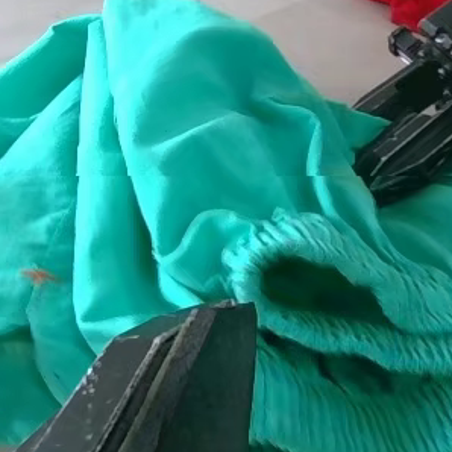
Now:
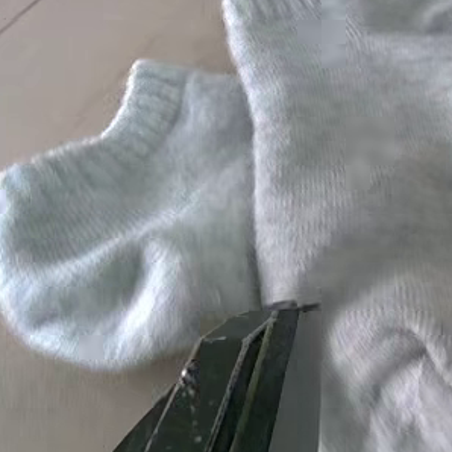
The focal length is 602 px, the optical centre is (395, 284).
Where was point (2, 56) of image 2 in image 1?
hidden
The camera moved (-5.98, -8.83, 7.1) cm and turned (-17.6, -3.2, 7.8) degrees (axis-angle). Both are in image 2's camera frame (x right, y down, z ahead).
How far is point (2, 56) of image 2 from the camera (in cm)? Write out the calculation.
Match in image 1: hidden, so can't triangulate
Depth ≈ 22.4 cm
